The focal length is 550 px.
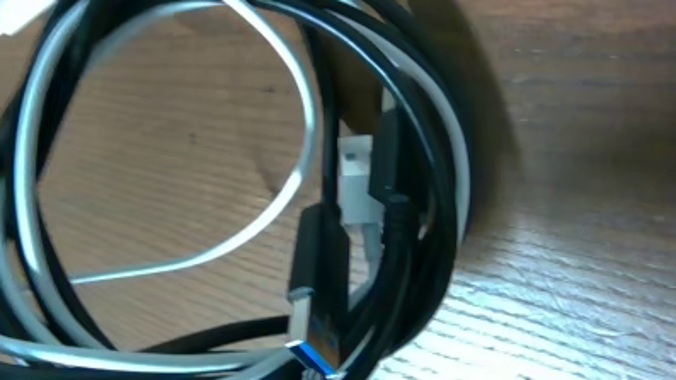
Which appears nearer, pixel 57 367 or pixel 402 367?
pixel 57 367

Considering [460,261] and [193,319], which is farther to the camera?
[193,319]

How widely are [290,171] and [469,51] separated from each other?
6.3 centimetres

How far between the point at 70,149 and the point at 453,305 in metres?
0.181

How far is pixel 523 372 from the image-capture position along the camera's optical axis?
14.2cm

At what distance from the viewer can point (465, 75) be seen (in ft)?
0.481

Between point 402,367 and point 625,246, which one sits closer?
point 625,246

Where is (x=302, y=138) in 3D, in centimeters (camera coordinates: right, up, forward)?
(-1.2, 1.6, 17.3)

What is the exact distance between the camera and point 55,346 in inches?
3.88

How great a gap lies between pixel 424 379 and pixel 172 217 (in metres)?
0.110

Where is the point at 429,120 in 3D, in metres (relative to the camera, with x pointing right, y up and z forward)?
(0.020, 0.015, 0.128)

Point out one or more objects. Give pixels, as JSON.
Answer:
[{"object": "black cable", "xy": [421, 118]}, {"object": "white cable", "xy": [307, 104]}]

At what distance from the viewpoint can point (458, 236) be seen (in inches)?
5.45

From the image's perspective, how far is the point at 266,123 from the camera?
18.0cm

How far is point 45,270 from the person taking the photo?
105 mm

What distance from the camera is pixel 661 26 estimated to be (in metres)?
0.125

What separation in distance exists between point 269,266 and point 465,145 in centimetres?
7.9

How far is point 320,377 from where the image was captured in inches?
3.56
